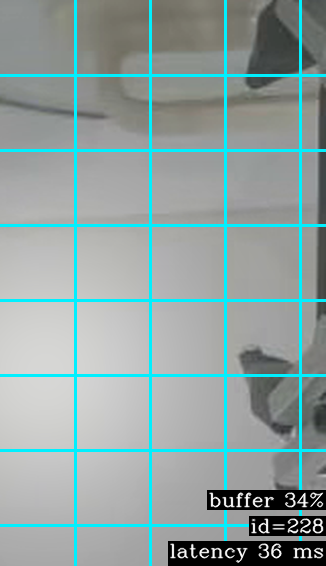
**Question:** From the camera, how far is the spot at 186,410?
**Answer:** 61.2 centimetres

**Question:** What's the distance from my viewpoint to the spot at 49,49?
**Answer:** 30.2 centimetres

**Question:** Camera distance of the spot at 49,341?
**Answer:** 60.5 centimetres

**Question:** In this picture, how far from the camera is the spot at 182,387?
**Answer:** 61.4 centimetres

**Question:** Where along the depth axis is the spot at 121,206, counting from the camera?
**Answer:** 58.1 centimetres

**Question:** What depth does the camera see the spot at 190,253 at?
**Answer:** 62.9 centimetres

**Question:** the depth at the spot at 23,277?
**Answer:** 60.9 centimetres

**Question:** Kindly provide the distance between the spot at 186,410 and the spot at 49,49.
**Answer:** 38.8 centimetres

